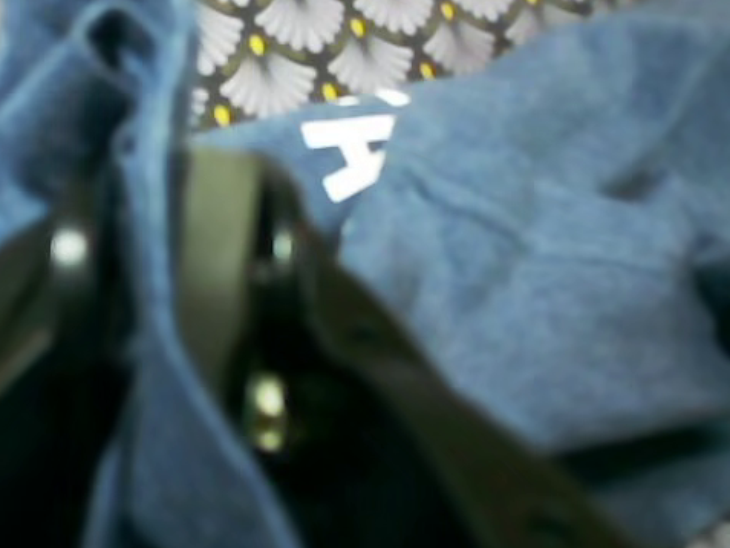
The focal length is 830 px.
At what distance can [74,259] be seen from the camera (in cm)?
9.0

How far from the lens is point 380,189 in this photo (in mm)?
207

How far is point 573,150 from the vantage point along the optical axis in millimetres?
263

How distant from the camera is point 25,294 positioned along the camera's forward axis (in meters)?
0.09

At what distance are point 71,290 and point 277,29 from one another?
0.17 m

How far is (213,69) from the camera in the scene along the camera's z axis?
22.8 centimetres

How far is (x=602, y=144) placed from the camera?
10.55 inches

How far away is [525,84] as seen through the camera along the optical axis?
26.2 centimetres

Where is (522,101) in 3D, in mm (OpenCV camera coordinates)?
(43, -50, 257)

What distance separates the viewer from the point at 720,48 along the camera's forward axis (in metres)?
0.29

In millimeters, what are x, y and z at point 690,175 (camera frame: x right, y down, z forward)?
(94, -30, 282)

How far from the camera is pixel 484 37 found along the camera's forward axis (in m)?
0.28

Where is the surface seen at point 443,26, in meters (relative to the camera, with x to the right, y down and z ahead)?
(0.022, -0.078, 0.274)
